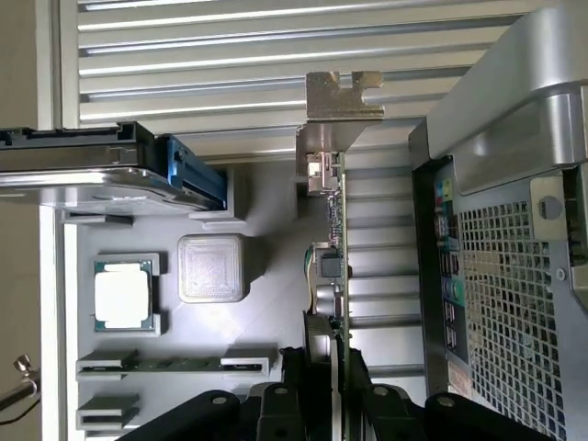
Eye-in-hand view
Prompt: Nearer to camera: the parts tray seen at column 267, row 210, or the spot at column 495, row 125? Use a full sentence.
Response: The nearer to the camera, of the parts tray seen at column 267, row 210 and the spot at column 495, row 125, is the spot at column 495, row 125.

Prompt: Would you say the spot at column 419, row 342 sits under 5 in away from the camera? (Y/N)
Response: N

Prompt: Report the point-to-point distance between the spot at column 419, row 342 and the parts tray seen at column 267, row 210. Use a full sentence.
Response: The 3D distance between the spot at column 419, row 342 and the parts tray seen at column 267, row 210 comes to 6.3 in.

Prompt: distance from camera to the spot at column 265, row 336? Use a full sentence.
Response: From the viewpoint of this photo, the spot at column 265, row 336 is 11.4 in away.

Prompt: What distance separates the spot at column 467, row 357 from the camera? Use a full sentence.
Response: The range from the camera to the spot at column 467, row 357 is 9.3 in.

Prompt: If you measured from the camera, would the spot at column 84, row 243 or the spot at column 155, row 180 be closer? Use a full sentence.
Response: Of the spot at column 84, row 243 and the spot at column 155, row 180, the shallower in depth is the spot at column 155, row 180.

